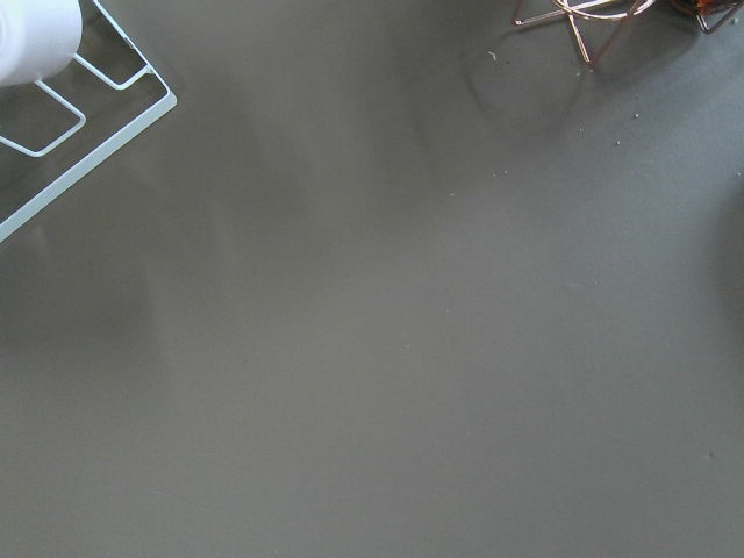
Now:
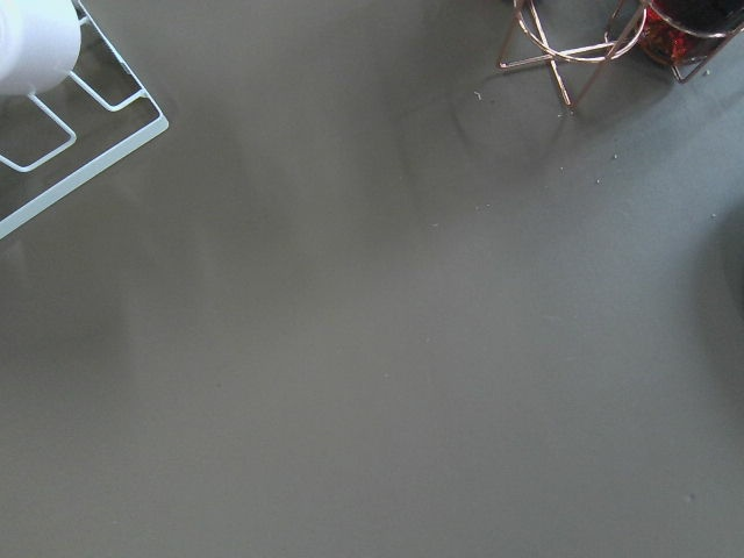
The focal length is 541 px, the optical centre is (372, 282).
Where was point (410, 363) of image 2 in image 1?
[430, 335]
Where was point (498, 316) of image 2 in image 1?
[516, 286]
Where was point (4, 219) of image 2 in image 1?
[22, 205]
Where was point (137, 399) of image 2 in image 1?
[166, 378]
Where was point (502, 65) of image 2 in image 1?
[518, 22]
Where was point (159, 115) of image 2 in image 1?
[167, 91]
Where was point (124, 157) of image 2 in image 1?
[136, 137]
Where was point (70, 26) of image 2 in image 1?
[70, 10]
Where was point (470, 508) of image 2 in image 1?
[491, 473]
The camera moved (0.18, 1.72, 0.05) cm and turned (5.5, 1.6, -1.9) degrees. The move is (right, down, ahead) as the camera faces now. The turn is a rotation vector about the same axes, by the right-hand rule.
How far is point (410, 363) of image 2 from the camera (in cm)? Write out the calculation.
Match in image 1: (430, 335)
Lens distortion: small
Corrected for the turn = (430, 335) rotated by (-5.5, -1.6, 1.9) degrees = (413, 390)
Shift in y = 390 - 363 = 27 px
Pixels from centre = 390 - 282 = 108 px
Depth = (focal length · move down - pixels from centre · move ahead) / shift = (541 · 1.72 - 108 · 0.05) / 27 = (930.52 - 5.4) / 27 = 925.12 / 27 = 34.3 cm
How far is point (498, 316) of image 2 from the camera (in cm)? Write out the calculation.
Match in image 1: (516, 286)
Lens distortion: small
Corrected for the turn = (516, 286) rotated by (-5.5, -1.6, 1.9) degrees = (500, 342)
Shift in y = 342 - 316 = 26 px
Pixels from centre = 342 - 282 = 60 px
Depth = (focal length · move down - pixels from centre · move ahead) / shift = (541 · 1.72 - 60 · 0.05) / 26 = (930.52 - 3) / 26 = 927.52 / 26 = 35.7 cm
